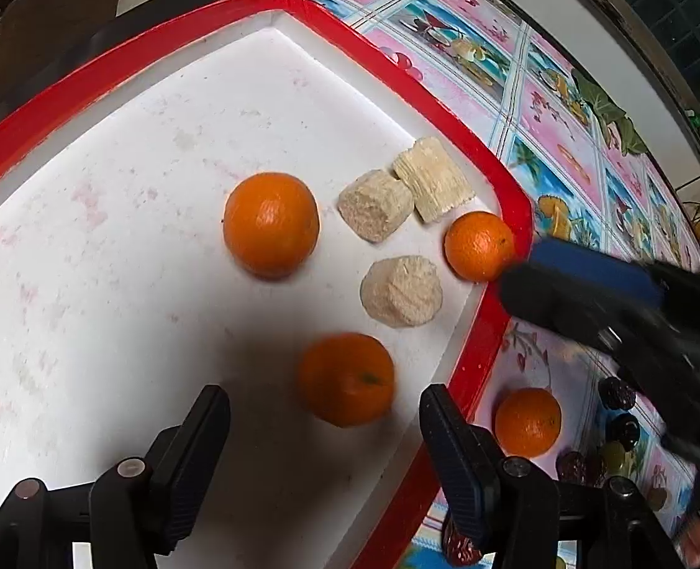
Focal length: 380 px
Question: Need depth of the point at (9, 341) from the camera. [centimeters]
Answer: 9.2

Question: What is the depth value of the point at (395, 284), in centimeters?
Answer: 14.6

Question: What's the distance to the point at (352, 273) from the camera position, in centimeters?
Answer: 16.4

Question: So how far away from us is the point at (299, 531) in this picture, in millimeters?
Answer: 121

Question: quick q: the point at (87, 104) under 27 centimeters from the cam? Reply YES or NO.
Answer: YES

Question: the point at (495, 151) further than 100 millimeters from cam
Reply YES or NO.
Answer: YES

